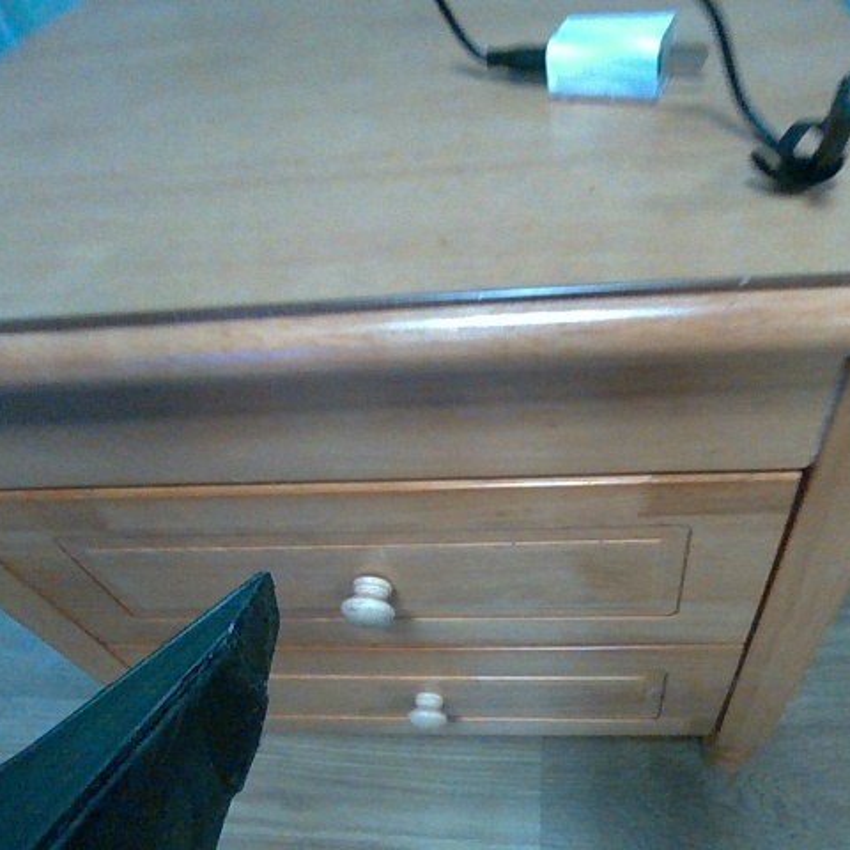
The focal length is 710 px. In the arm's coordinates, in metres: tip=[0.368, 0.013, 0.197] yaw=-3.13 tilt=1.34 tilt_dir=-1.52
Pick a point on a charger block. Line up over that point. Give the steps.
Charger block: at (611, 54)
Where the gripper would land: (566, 695)
Error right in the image ≈ 0.036 m
Error up in the image ≈ 0.253 m
Image right, in the arm's axes = (cos(yaw), sin(yaw)) = (cos(-3.13), sin(-3.13)) = (-1.000, -0.012)
Image up, in the arm's axes = (-sin(yaw), cos(yaw)) = (0.012, -1.000)
Move = error right · image right + error up · image up = 0.036 · (-1.000, -0.012) + 0.253 · (0.012, -1.000) = (-0.033, -0.253) m
Goal = tip + move = (0.368, 0.013) + (-0.033, -0.253) = (0.335, -0.240) m
Distance to move = √((-0.033)² + (-0.253)²) = 0.255 m
Lined up before moving (within 0.02 m)? 0.255 ≥ 0.02, so no
